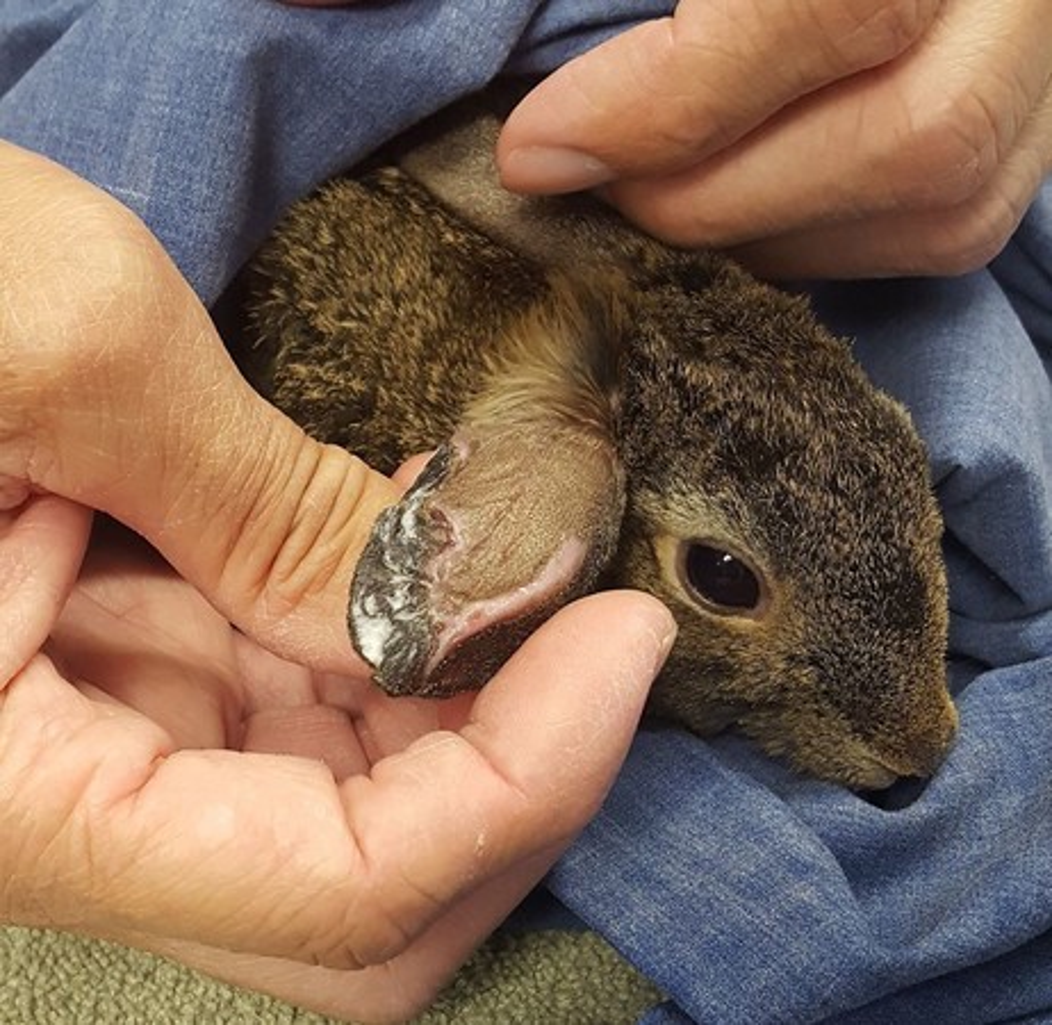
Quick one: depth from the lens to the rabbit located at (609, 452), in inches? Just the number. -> 10.2
